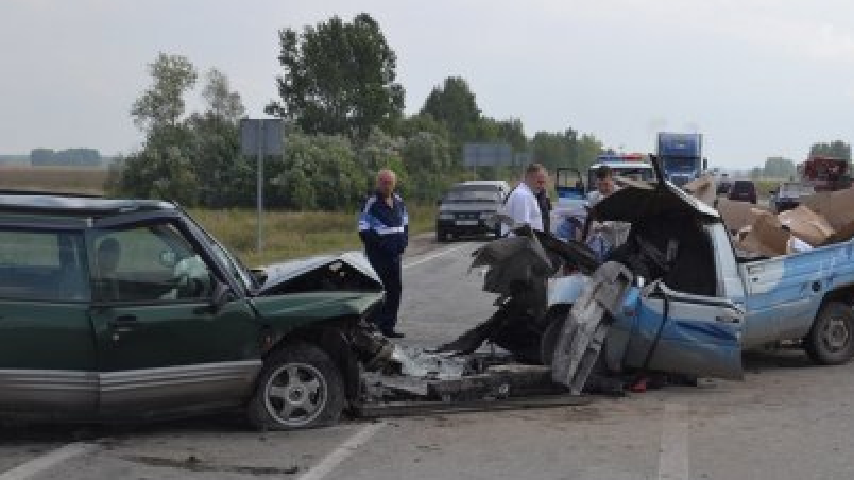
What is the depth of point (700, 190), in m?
11.438
